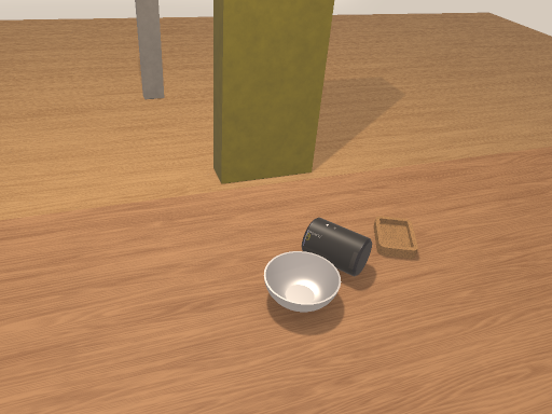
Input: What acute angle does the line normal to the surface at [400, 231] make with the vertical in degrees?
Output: 1
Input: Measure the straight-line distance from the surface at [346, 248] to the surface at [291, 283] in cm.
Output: 11.3
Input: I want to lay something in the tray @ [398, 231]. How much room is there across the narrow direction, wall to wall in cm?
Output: 5.8
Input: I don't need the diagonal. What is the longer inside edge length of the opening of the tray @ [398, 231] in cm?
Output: 8.6
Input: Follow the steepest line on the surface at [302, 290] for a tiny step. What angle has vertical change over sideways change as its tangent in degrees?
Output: 0
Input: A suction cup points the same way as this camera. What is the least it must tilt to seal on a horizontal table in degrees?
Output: 55
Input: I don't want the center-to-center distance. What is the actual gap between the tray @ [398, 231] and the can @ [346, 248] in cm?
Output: 4.0
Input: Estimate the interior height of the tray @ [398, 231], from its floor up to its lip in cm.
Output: 1.2
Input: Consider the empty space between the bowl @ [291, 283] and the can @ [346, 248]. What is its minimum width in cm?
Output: 1.8
